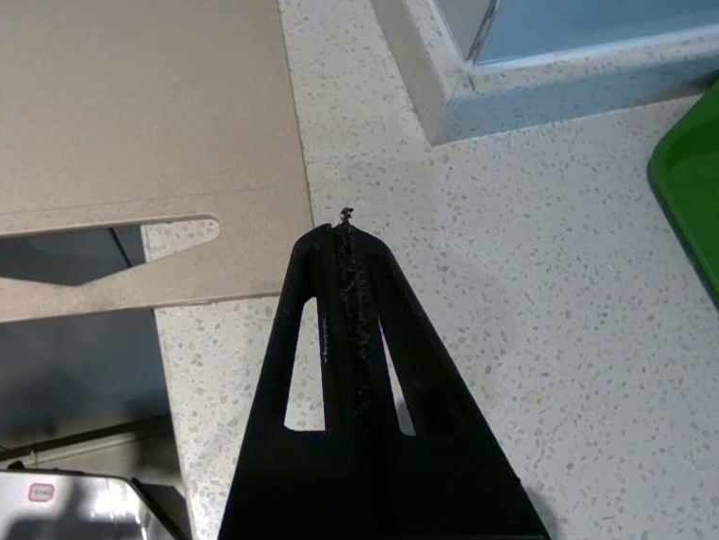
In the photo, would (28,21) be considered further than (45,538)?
No

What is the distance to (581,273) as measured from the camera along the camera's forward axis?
1.106ft

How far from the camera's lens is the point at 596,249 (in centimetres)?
34.4

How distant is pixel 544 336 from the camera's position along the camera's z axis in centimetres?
32.0

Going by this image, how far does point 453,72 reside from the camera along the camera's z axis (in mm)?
330

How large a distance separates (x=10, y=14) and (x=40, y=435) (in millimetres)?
719

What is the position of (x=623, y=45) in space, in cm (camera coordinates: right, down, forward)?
(14.1, -12.1, 35.2)

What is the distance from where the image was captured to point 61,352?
1.894ft

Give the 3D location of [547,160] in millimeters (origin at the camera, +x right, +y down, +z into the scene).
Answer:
(104, -62, 363)

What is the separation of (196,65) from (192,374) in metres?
0.185

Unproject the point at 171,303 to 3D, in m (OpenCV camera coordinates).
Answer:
(-0.093, 0.017, 0.295)

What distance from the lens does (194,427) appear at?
27.7cm

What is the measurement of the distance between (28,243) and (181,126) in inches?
4.10

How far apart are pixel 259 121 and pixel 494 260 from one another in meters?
0.150

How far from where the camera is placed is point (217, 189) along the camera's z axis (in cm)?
32.4

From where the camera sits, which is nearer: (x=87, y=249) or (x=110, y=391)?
(x=87, y=249)

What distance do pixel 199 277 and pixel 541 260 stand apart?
0.178 meters

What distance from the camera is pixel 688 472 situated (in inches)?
11.93

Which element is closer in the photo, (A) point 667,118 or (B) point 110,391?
(A) point 667,118

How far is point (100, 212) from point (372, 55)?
18.8 cm

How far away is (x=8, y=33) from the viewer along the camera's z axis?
0.346 m
